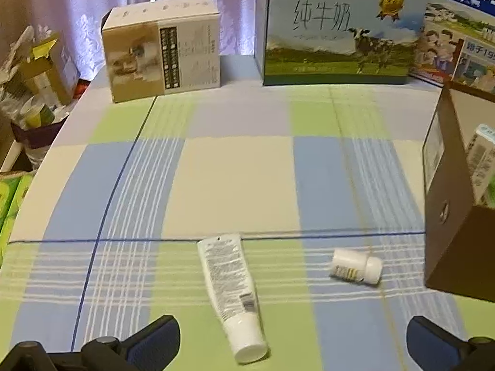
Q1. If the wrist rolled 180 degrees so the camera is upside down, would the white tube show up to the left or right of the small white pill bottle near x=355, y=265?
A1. right

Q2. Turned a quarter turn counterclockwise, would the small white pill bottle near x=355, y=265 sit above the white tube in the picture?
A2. yes

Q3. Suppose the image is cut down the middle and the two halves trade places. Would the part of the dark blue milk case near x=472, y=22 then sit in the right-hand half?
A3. no

